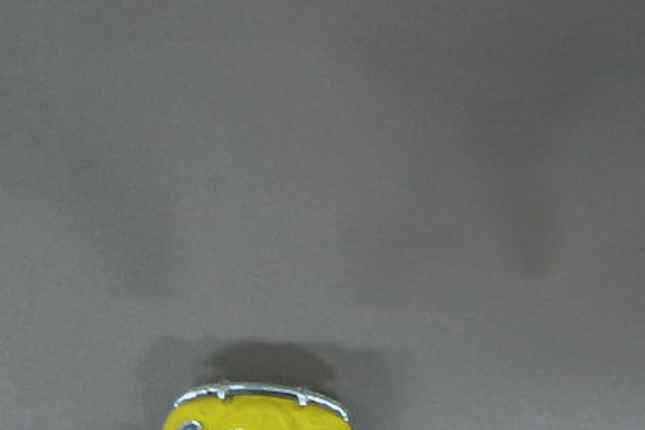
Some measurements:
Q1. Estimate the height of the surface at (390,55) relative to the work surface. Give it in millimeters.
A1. roughly 0 millimeters

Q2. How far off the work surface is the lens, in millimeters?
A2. roughly 178 millimeters

